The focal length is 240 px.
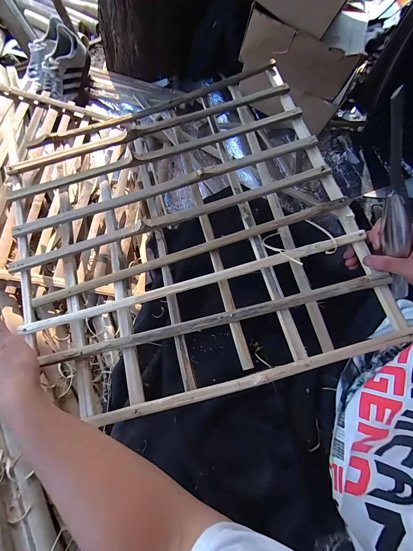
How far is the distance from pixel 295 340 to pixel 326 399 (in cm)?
14.0

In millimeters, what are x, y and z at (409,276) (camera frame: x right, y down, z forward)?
(256, -1, 323)

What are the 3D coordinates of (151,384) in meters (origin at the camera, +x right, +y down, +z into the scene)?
(-0.099, 0.189, 0.424)

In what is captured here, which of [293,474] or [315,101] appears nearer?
[293,474]

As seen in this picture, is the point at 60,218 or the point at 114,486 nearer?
the point at 114,486

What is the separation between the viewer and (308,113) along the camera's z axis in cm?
64.5

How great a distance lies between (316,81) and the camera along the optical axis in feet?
1.914

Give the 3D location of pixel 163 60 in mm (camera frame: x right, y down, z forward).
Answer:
(-132, -649, 687)

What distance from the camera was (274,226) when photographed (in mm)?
371

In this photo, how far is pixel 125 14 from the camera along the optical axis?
0.573m

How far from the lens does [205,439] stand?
347mm

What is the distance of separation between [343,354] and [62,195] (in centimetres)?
50.7

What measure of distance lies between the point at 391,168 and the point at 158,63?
787 mm

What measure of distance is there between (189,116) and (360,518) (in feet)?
1.875

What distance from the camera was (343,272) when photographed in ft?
1.333

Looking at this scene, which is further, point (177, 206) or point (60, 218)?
point (177, 206)

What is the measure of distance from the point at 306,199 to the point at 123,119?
48.6 cm

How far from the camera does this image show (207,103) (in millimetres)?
454

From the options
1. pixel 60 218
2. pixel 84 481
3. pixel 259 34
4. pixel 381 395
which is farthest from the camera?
pixel 259 34

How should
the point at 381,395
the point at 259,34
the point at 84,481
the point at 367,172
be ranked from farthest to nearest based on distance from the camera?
the point at 367,172 → the point at 259,34 → the point at 381,395 → the point at 84,481

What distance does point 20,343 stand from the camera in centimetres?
29.6

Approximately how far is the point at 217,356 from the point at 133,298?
0.197m

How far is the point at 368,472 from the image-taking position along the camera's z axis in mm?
253
